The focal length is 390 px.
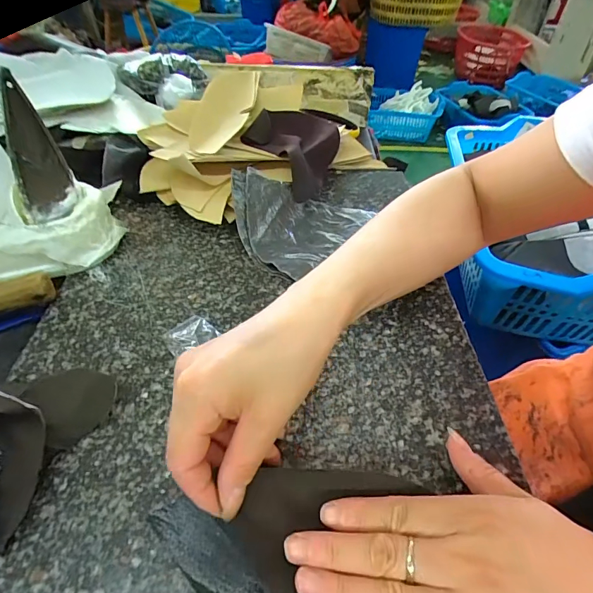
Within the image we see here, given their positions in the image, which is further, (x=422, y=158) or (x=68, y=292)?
(x=422, y=158)

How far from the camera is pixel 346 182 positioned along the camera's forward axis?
0.474 m

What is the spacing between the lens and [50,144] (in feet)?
1.106

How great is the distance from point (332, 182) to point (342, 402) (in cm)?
28.7

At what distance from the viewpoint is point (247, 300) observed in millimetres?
341

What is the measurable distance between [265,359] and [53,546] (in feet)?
0.500

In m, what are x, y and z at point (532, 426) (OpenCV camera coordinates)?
(0.209, 0.114, 0.347)

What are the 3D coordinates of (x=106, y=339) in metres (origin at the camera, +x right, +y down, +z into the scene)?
(-0.148, 0.033, 0.310)

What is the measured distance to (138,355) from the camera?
300 mm

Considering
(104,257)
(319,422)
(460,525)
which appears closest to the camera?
(460,525)

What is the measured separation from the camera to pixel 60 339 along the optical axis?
12.15 inches

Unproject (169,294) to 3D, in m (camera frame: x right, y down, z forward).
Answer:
(-0.110, -0.002, 0.344)

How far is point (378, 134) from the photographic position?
191.2cm

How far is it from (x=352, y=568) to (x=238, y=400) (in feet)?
0.332

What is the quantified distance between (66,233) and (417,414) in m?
0.317

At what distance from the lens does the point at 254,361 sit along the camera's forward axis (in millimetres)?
205

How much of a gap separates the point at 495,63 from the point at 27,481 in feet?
8.748

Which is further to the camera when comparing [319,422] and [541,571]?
[319,422]

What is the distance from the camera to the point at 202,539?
217 mm

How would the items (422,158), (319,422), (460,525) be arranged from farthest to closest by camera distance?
(422,158)
(319,422)
(460,525)

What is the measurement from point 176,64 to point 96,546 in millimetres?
555

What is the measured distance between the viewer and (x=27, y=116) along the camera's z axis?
0.320 meters
